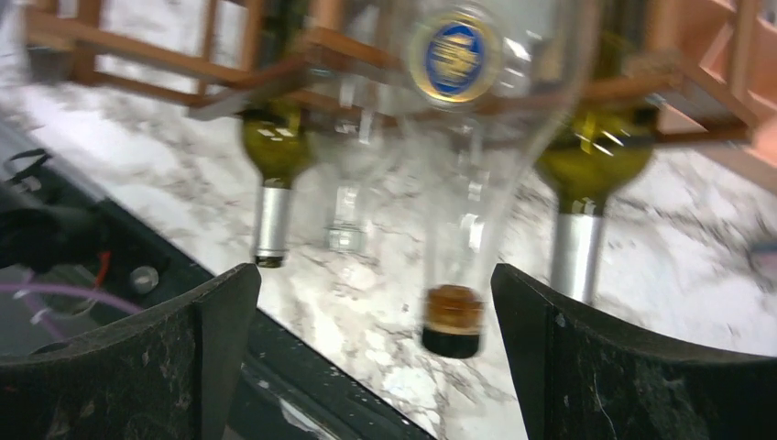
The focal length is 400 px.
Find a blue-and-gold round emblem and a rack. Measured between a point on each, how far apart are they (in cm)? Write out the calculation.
Blue-and-gold round emblem: at (454, 50), depth ≈ 14.2 cm
Rack: at (703, 36), depth ≈ 30.5 cm
Offset across the image ≈ 23.4 cm
Depth offset = 30.5 − 14.2 = 16.3 cm
Distance = √(offset across the image² + depth offset²) = √(23.4² + 16.3²) = 28.5 cm
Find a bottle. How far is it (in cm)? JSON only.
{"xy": [273, 118], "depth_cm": 33.1}
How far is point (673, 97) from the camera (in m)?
0.173
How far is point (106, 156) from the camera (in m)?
0.453
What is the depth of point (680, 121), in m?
0.237
